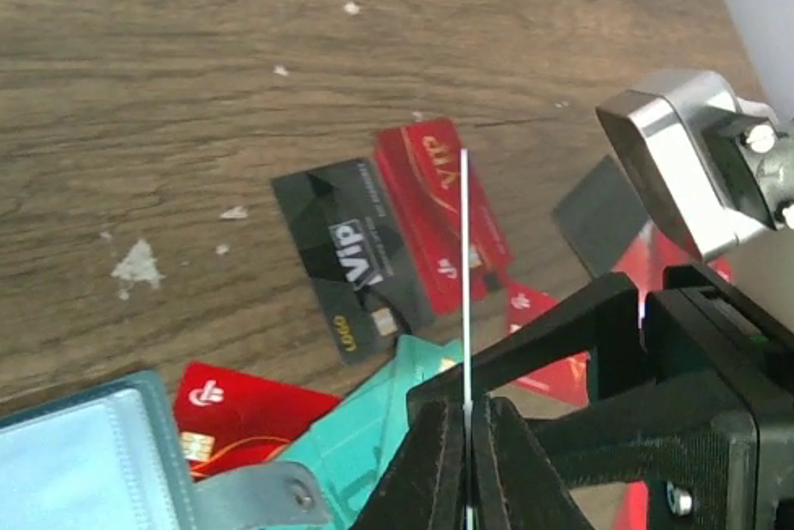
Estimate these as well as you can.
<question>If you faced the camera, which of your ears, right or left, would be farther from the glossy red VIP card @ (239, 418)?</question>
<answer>left</answer>
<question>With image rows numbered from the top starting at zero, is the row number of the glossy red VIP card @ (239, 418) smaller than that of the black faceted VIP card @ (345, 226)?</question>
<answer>no</answer>
